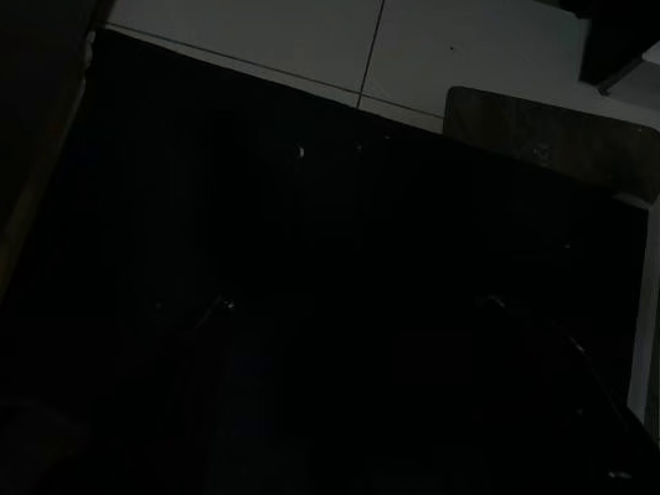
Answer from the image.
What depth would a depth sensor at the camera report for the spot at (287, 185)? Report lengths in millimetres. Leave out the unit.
790
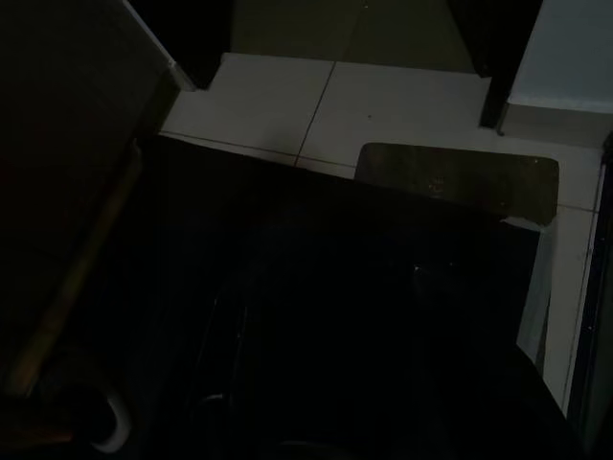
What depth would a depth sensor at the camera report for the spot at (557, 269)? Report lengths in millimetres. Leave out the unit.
701
